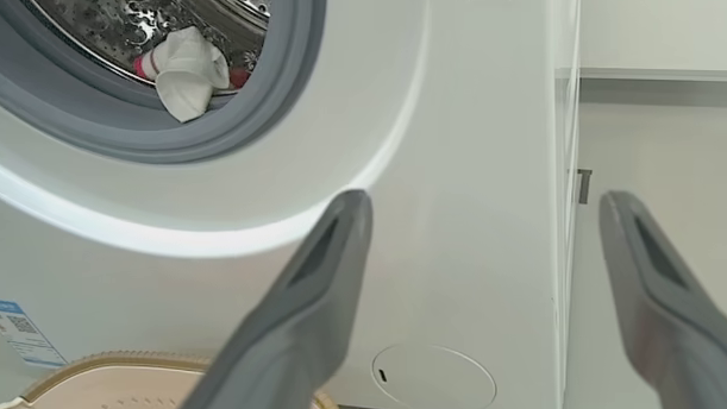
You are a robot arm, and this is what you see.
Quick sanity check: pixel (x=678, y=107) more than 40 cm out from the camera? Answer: Yes.
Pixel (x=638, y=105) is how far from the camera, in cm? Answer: 83.1
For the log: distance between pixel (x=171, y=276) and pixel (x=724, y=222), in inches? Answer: 22.0
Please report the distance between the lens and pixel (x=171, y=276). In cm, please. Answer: 43.6
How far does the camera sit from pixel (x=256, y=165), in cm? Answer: 37.1
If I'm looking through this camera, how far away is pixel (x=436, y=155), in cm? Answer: 30.5
